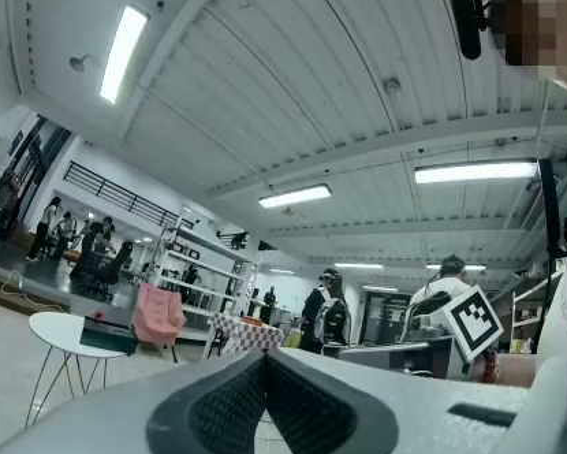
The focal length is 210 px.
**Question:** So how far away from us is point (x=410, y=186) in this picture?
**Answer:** Approximately 268 centimetres

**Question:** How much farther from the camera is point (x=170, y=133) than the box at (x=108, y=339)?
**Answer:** Approximately 209 centimetres

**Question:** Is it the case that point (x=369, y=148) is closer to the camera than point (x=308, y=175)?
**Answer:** Yes

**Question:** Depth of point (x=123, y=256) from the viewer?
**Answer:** Approximately 309 centimetres

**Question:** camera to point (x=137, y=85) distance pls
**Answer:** Approximately 169 centimetres

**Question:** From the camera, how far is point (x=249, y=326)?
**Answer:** Approximately 232 centimetres

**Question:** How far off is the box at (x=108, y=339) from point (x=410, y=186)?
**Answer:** Approximately 341 centimetres

